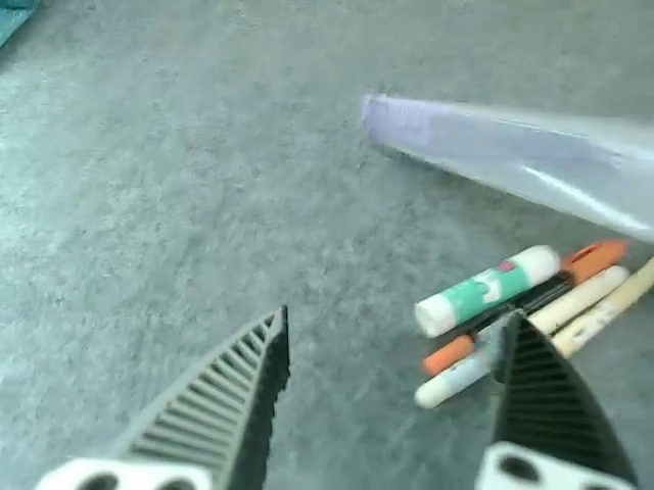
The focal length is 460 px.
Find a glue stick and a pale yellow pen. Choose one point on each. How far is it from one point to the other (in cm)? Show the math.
Glue stick: at (489, 289), depth: about 24.0 cm
Pale yellow pen: at (618, 300), depth: about 24.8 cm
Offset across the image: about 7.2 cm
Depth offset = 24.8 - 24.0 = 0.8 cm
Total distance = sqrt(offset across the image^2 + depth offset^2) = sqrt(7.2^2 + 0.8^2) = 7.2 cm
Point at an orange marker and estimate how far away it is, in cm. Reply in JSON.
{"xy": [593, 256], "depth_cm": 26.1}
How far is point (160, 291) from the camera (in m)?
0.252
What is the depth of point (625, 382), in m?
0.234
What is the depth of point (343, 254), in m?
0.267
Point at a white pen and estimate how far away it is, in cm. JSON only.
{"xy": [572, 304], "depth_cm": 24.3}
